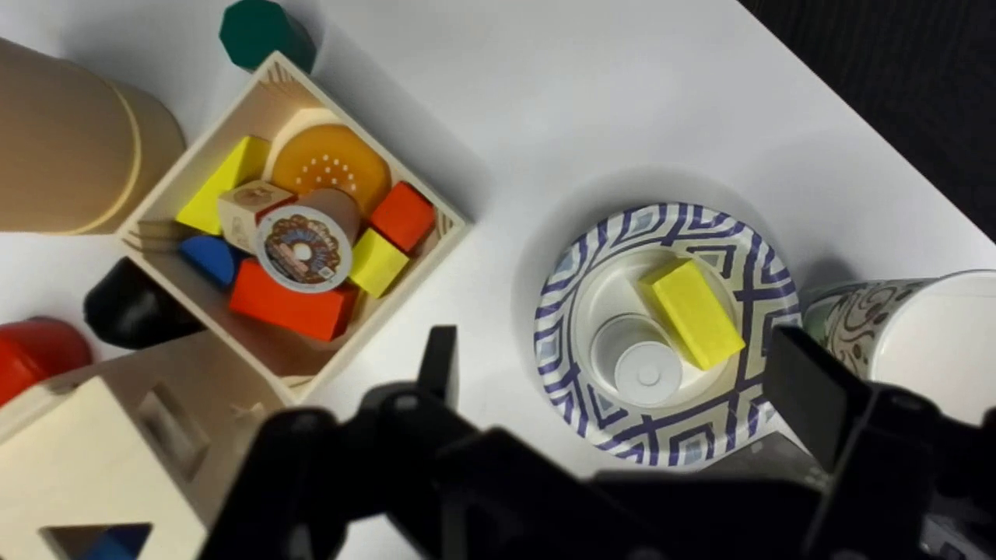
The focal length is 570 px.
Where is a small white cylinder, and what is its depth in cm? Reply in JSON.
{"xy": [648, 374], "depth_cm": 31.1}
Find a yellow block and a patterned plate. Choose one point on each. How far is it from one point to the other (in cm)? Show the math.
Yellow block: at (696, 316), depth: about 32.1 cm
Patterned plate: at (554, 342), depth: about 32.0 cm
Difference in the image plane: about 8.1 cm
Depth difference = 32.1 - 32.0 = 0.1 cm
Distance = sqrt(difference in the image plane^2 + depth difference^2) = sqrt(8.1^2 + 0.1^2) = 8.1 cm
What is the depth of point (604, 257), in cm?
33.7
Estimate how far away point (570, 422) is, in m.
0.325
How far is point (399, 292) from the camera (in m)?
0.296
